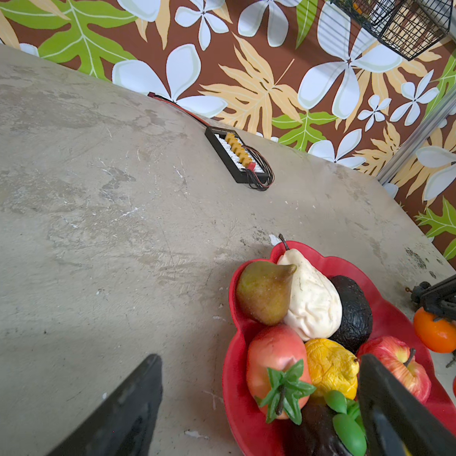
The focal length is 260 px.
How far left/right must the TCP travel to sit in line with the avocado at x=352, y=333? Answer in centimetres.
Right: 9.7cm
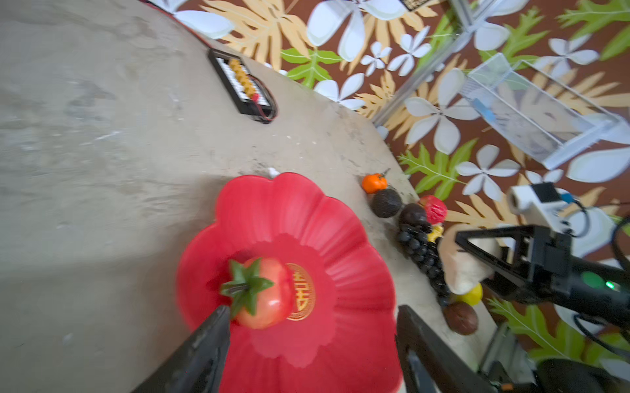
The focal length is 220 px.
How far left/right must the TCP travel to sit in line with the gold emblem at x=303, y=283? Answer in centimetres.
Left: 1.1cm
